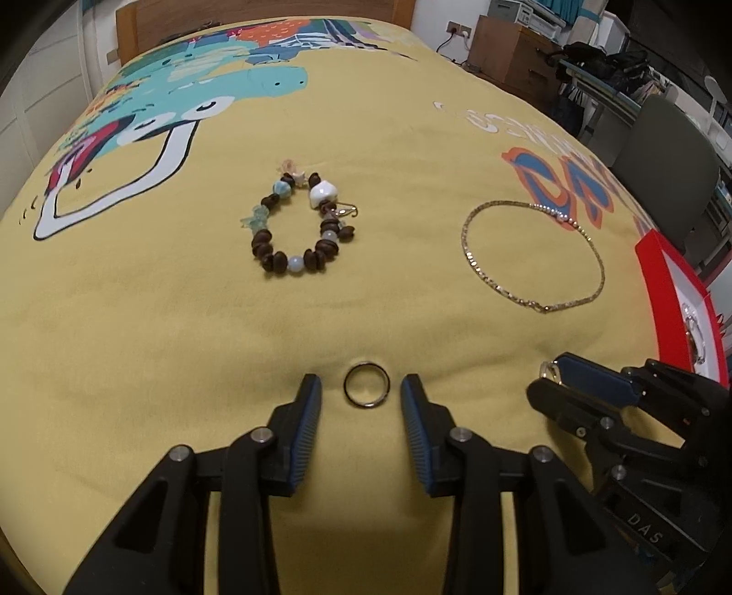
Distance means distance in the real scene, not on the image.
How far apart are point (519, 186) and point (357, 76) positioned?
0.33 metres

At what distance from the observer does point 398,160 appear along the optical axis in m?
0.19

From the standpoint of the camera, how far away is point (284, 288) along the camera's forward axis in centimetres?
12.6

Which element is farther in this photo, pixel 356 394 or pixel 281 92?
pixel 281 92

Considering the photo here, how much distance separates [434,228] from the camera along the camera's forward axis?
0.15m

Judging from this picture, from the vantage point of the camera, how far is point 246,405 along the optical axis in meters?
0.10

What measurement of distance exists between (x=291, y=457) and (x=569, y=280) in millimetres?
191

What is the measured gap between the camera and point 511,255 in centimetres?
15.4

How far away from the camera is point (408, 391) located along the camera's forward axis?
10.4cm

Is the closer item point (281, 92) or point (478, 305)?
point (478, 305)

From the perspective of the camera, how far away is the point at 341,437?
0.10 m

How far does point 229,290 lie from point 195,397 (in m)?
0.05

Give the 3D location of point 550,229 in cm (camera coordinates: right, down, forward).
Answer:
(14.6, -6.1, 17.7)

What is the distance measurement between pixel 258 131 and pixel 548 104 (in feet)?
5.94

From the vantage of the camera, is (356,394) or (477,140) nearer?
(356,394)

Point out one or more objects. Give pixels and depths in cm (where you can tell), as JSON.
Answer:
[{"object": "plain metal ring", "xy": [366, 405]}, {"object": "yellow bedspread", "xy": [183, 321], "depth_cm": 11.3}, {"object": "dresser", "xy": [513, 60]}, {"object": "red box", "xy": [659, 284]}, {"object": "thin chain necklace", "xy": [476, 266]}, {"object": "beaded bracelet", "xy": [275, 263]}]

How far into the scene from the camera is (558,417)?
0.333 ft

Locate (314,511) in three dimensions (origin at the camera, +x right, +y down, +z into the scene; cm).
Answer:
(-1.8, 7.7, 8.5)
